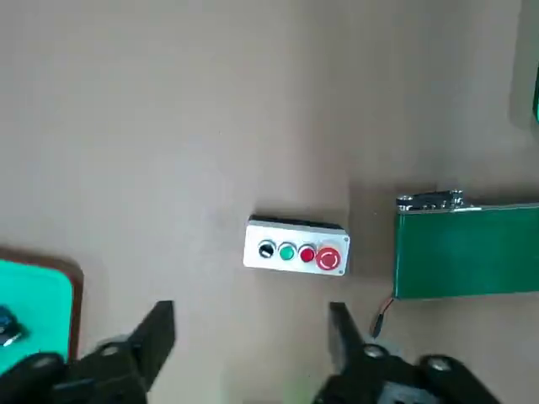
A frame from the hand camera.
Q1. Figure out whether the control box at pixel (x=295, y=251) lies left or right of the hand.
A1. right

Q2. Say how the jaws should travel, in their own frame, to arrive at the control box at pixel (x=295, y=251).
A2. right by 4.1 cm, down by 6.8 cm and forward by 36.6 cm

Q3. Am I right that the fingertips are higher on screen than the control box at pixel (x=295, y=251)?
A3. no

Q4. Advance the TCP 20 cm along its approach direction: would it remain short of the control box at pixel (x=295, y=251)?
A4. yes

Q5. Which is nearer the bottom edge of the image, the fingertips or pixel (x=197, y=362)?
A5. pixel (x=197, y=362)

